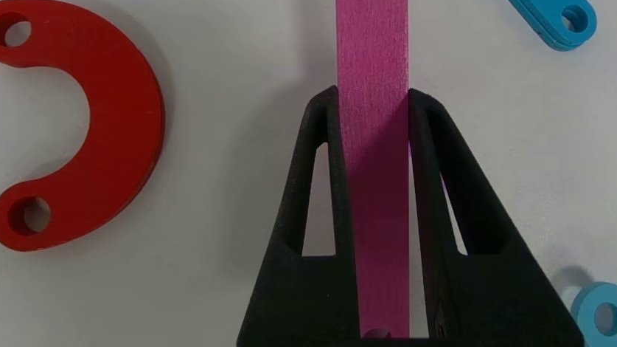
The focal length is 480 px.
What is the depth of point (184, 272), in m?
0.132
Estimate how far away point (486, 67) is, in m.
0.161
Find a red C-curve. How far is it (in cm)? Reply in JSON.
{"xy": [108, 114], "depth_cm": 13.3}
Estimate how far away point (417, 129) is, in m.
0.108
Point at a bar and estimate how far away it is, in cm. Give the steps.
Pixel: (372, 10)
Endpoints: (338, 104), (407, 104)
Span in the image = 407 − 338 = 69 px
True span ≈ 1.7 cm
Distance = focal length × true span / span in the image = 480 × 1.7 / 69 = 11.8 cm
